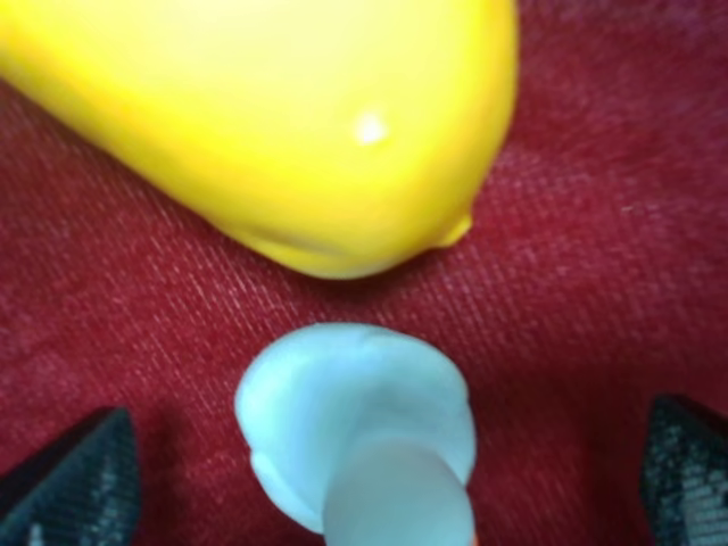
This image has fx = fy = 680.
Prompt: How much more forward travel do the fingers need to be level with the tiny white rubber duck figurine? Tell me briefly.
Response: 1 centimetre more.

